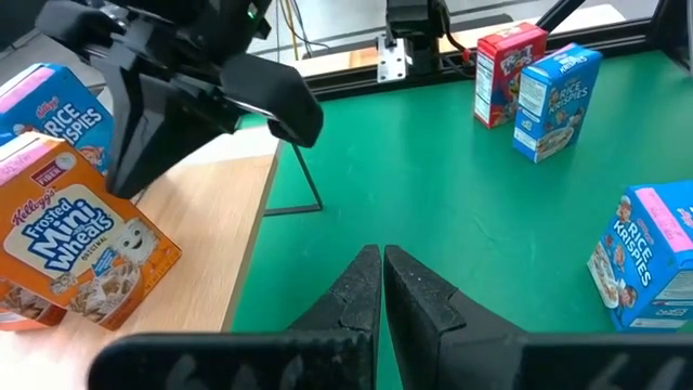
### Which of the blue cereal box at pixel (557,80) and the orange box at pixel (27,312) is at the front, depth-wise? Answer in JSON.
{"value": "orange box"}

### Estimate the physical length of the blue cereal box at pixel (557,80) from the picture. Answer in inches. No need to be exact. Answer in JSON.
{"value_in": 5}

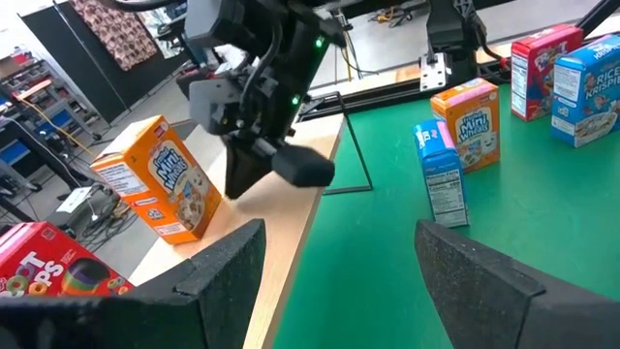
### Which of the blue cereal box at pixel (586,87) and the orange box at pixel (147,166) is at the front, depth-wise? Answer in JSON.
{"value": "orange box"}

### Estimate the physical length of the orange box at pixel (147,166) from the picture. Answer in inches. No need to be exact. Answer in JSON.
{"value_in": 5}

